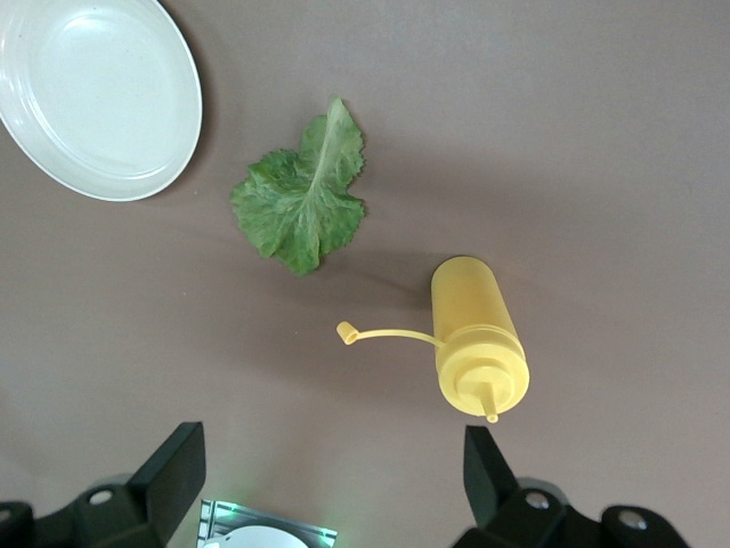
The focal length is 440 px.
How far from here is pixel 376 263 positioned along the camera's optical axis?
451 millimetres

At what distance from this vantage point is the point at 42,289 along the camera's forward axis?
0.501m

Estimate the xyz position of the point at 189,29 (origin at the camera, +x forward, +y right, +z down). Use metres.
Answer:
(0.381, -0.155, -0.215)

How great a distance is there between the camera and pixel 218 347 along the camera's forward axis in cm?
51.0

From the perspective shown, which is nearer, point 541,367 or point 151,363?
point 541,367

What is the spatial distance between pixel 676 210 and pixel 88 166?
1.842 feet

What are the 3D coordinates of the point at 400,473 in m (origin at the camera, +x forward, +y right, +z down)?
(0.559, 0.042, 0.251)

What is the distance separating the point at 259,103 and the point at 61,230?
264 mm

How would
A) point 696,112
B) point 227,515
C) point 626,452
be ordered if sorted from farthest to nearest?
point 227,515 > point 626,452 > point 696,112

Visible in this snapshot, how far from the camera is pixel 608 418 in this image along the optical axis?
1.628 feet

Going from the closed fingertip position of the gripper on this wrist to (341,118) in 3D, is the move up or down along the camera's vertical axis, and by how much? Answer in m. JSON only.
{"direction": "up", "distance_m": 0.193}

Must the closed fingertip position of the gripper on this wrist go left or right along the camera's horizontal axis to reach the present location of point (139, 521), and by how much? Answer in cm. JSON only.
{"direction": "left", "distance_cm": 4.3}

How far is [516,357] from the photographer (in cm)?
26.0

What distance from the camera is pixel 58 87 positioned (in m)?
0.407

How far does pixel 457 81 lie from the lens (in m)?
0.377

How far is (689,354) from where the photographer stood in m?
0.456

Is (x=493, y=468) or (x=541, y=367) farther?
(x=541, y=367)

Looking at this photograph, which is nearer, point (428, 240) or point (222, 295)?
point (428, 240)

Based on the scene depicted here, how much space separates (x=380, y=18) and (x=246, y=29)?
115mm

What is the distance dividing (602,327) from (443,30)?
0.326 meters

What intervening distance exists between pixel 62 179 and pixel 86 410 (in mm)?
311

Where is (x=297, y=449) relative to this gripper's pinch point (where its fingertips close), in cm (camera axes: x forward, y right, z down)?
(39.6, -7.9, 16.1)

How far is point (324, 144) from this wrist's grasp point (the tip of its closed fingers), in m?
0.279

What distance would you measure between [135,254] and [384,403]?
1.065 feet

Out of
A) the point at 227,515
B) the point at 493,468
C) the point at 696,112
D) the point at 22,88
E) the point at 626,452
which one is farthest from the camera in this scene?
the point at 227,515

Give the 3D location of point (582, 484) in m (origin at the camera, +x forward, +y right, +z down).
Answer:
(0.537, 0.264, 0.257)

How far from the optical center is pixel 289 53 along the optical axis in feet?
1.252
